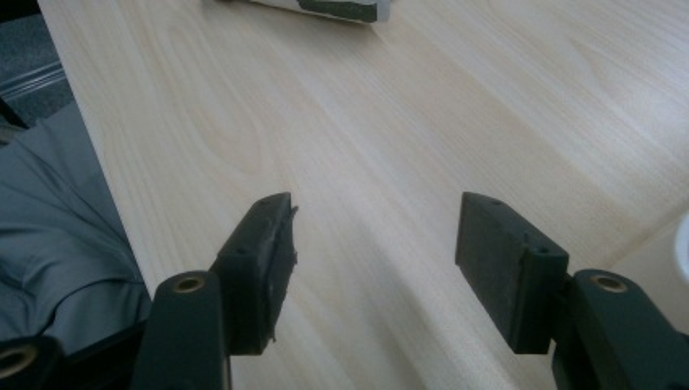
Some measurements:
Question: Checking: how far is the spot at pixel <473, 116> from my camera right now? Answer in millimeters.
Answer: 183

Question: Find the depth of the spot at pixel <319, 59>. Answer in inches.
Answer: 8.2

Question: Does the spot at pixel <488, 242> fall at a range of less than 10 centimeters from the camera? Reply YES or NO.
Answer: YES.

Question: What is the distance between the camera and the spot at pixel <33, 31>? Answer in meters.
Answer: 1.180

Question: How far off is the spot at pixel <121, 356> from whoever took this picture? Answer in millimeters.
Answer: 61

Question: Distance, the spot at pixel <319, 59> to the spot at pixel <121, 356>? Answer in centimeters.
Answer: 18.5

